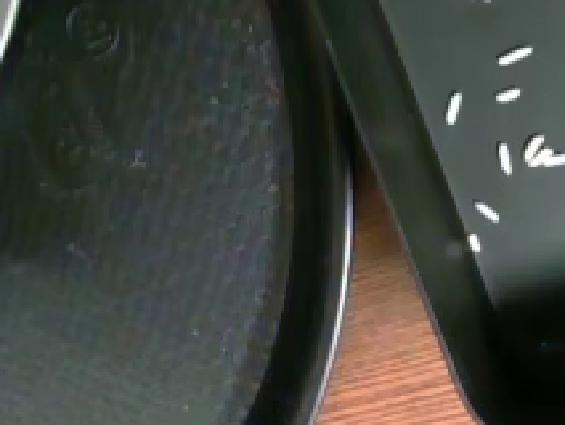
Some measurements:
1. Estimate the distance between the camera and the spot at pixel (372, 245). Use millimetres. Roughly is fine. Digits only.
220
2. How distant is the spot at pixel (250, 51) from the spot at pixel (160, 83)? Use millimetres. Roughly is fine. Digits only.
25
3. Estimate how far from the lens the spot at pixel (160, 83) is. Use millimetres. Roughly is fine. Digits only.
217
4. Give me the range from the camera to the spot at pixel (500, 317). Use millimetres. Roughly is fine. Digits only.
220
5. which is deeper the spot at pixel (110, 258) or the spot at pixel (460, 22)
spot at pixel (110, 258)
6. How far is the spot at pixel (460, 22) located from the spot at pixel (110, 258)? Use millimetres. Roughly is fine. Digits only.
109
